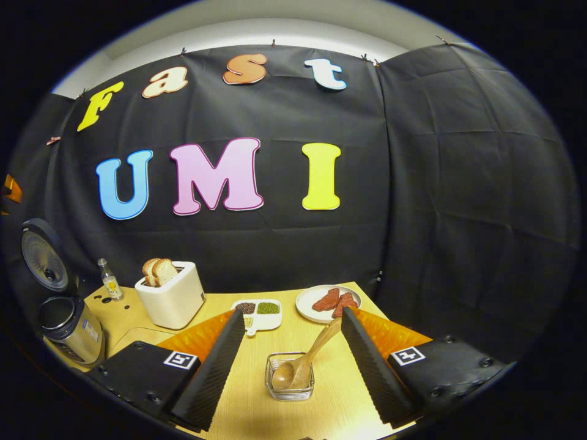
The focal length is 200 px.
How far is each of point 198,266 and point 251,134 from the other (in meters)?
0.632

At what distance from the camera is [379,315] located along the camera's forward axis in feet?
1.498

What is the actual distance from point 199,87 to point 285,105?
407mm

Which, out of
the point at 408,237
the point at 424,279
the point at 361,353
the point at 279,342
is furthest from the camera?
the point at 408,237

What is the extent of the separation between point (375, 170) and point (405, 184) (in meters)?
0.161

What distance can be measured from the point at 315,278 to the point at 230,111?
0.883 metres

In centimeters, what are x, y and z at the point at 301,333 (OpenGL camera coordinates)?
(2.1, -32.7, -42.4)

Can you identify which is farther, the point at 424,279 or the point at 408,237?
the point at 408,237

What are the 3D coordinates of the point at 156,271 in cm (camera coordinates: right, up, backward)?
(-35.7, -14.8, -40.5)

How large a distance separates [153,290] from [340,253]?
0.731m

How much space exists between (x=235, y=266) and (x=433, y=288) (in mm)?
852

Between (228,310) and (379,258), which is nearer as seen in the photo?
(228,310)

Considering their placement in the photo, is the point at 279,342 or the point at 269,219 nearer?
the point at 279,342

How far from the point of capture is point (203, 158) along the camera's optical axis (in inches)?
25.98

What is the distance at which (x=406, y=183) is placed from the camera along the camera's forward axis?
30.81 inches

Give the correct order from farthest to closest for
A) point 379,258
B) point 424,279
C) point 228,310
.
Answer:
point 379,258, point 424,279, point 228,310

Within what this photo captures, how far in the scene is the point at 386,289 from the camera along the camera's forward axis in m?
0.870

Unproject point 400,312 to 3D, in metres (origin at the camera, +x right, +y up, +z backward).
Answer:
(0.536, -0.518, -0.773)

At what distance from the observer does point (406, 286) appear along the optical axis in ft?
2.510

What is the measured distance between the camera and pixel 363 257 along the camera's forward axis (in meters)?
0.878

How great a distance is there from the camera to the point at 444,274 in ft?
1.972

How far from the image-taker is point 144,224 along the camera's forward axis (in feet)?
2.077

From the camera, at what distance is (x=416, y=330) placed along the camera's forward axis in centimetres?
66.0
